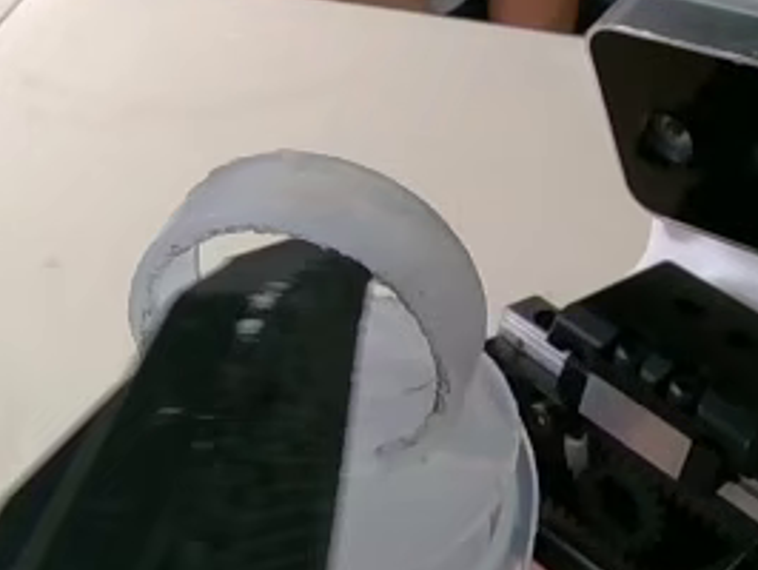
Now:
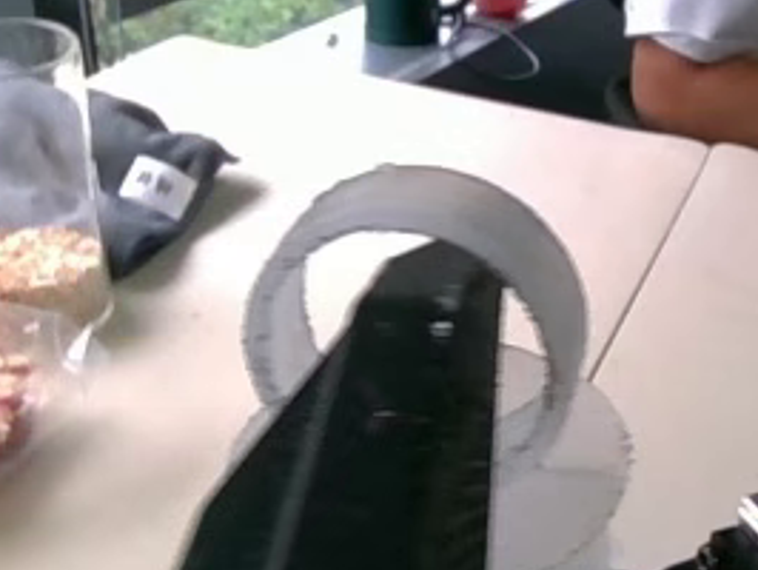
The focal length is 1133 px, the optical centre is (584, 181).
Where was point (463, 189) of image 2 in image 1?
moved
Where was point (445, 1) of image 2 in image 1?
out of view
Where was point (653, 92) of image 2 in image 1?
out of view
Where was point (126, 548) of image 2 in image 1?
out of view
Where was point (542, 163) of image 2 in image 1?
out of view
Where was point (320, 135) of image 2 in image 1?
out of view
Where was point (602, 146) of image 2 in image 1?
out of view
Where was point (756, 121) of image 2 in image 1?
out of view
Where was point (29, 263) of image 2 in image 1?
out of view
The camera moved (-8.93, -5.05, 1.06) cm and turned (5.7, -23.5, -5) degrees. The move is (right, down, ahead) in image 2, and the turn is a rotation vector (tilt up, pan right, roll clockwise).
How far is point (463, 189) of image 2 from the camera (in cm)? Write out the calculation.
Match in image 1: it moved, so can't triangulate
Depth by eye: about 11.4 cm
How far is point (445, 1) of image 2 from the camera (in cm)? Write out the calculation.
Match in image 1: out of view, so can't triangulate
Depth by eye: about 157.6 cm
